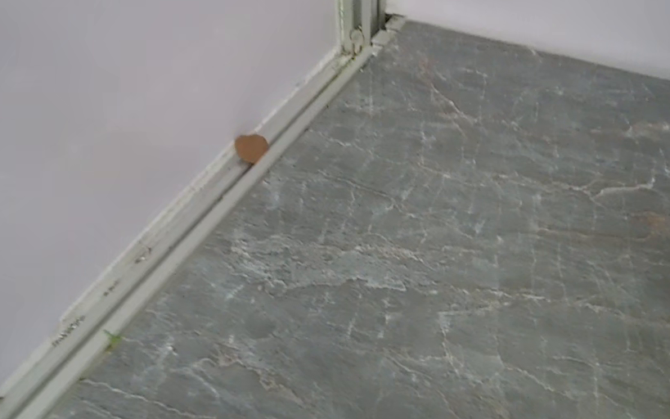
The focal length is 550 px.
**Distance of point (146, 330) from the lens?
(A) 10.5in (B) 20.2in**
A

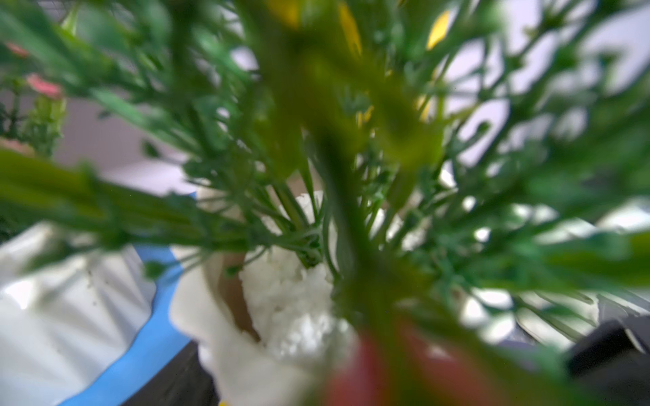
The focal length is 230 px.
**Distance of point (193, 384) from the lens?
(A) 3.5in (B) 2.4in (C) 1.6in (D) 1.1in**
B

